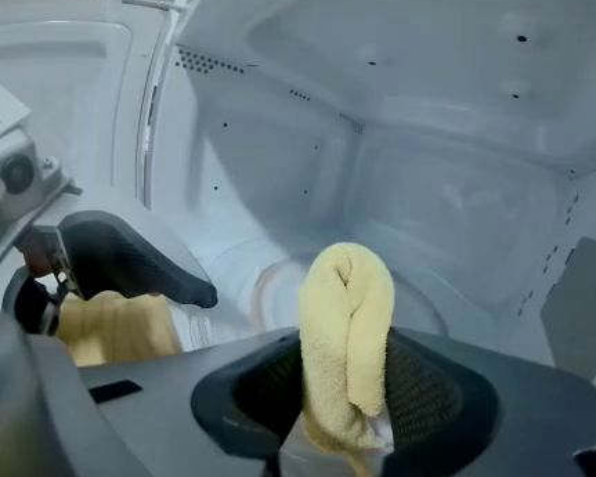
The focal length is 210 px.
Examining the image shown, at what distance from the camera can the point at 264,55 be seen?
0.136m

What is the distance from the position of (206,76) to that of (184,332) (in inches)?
7.39

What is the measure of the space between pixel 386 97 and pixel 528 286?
0.258m

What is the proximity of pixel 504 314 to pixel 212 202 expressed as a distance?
34.3 centimetres

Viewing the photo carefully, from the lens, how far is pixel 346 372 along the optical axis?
3.28 inches

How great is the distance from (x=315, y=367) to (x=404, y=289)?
0.161 metres

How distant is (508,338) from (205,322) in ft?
0.809

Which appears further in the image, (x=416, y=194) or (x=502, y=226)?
(x=416, y=194)

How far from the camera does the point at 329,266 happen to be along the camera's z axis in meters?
0.092

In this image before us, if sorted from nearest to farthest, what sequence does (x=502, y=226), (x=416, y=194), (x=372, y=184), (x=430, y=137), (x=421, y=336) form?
1. (x=421, y=336)
2. (x=502, y=226)
3. (x=430, y=137)
4. (x=416, y=194)
5. (x=372, y=184)

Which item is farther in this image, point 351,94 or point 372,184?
point 372,184

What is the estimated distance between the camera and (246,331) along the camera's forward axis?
0.139m

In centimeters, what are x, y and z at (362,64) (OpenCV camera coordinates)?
(4.8, -14.8, 13.6)

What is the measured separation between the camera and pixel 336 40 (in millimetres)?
113

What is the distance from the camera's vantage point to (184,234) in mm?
206

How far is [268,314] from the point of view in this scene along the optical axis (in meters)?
0.159

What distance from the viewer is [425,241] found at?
25.6 centimetres

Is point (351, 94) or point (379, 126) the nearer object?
point (351, 94)

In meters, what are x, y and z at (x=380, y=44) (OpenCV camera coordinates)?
(0.051, -0.136, 0.103)

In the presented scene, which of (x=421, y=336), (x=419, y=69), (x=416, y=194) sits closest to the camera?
(x=421, y=336)

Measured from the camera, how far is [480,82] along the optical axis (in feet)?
0.286

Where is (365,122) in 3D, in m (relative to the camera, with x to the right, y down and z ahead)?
(0.091, -0.166, 0.258)
